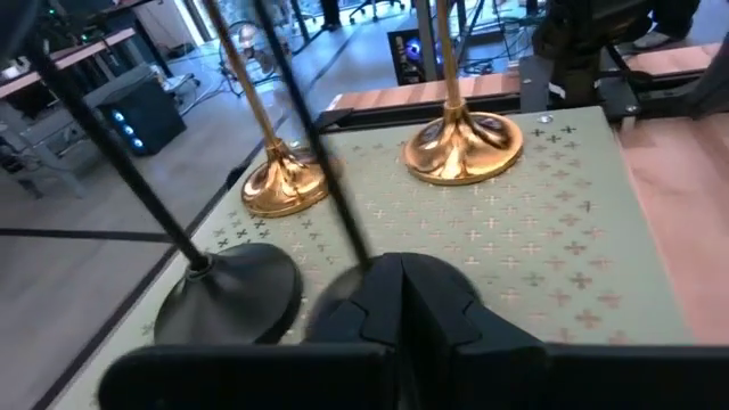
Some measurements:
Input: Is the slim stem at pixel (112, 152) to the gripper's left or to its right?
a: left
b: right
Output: a: left
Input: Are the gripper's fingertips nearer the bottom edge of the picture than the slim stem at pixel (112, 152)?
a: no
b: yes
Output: b: yes
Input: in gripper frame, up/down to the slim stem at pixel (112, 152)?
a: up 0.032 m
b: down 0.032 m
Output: a: up 0.032 m
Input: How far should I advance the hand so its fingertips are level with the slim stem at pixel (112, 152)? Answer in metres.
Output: 0.024 m
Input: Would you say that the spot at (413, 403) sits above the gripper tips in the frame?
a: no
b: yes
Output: a: no
